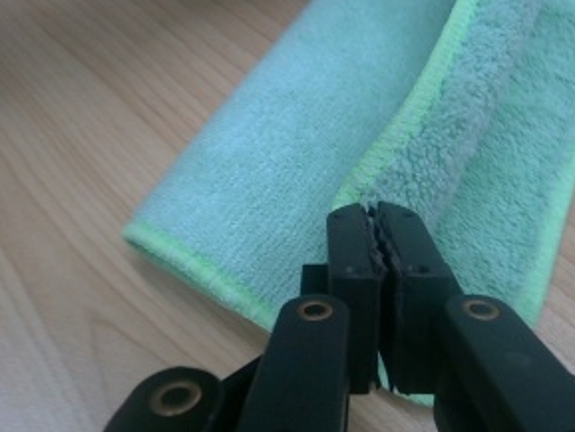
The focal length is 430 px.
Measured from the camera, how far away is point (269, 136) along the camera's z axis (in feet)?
0.548

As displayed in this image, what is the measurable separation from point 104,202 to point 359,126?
0.098 meters

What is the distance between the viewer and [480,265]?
5.34 inches

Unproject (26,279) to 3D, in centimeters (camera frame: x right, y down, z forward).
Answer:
(-8.6, 2.1, 15.3)

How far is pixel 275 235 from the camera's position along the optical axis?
150mm

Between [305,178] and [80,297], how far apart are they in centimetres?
8.5

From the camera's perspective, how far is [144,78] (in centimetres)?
18.8

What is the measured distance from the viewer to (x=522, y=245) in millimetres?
137

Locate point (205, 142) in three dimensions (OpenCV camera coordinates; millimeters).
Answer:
(-31, -28, 169)

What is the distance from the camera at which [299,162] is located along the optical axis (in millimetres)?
161

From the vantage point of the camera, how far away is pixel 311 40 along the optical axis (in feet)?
0.609

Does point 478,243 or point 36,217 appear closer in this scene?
point 478,243

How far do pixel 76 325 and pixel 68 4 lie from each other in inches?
6.12

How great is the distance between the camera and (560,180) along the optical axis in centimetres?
14.5

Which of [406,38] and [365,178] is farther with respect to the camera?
[406,38]

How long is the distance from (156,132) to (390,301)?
0.423ft

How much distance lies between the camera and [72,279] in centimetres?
15.1

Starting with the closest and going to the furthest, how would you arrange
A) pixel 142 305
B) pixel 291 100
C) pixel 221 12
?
pixel 142 305, pixel 291 100, pixel 221 12

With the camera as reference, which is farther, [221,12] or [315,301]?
[221,12]

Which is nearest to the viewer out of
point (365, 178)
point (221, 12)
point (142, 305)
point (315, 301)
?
point (315, 301)

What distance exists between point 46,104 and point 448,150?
161 mm

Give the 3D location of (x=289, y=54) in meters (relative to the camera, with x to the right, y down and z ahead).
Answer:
(0.001, -0.068, 0.184)

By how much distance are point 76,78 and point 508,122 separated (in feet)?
0.583
